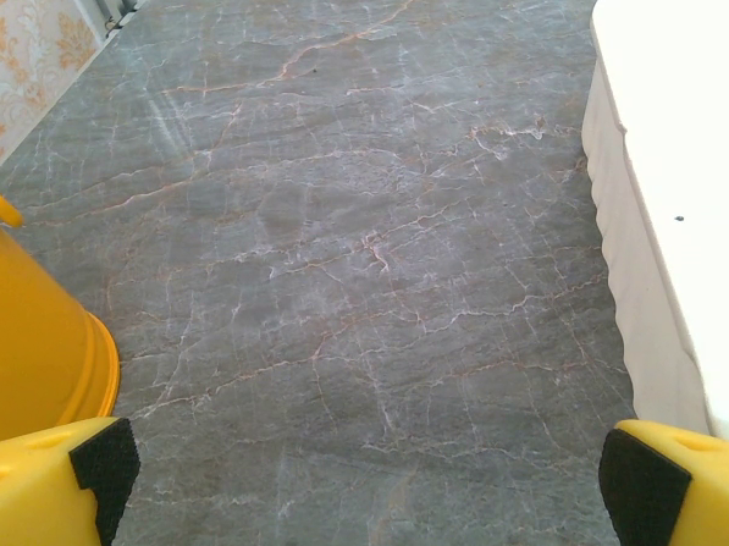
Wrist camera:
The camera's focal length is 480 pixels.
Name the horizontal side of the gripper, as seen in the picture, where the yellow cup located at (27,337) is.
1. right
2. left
2

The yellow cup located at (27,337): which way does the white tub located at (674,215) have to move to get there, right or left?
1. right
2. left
2

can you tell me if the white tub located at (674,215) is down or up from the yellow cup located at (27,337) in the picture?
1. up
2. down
1

